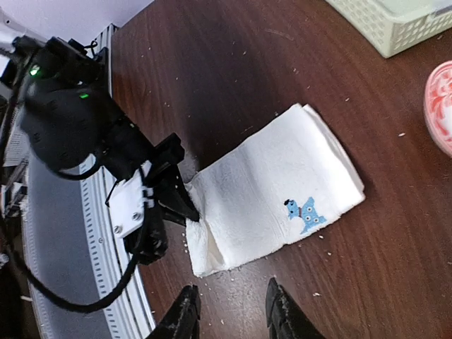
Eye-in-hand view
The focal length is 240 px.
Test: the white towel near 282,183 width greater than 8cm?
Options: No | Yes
Yes
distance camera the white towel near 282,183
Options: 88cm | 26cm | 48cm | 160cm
26cm
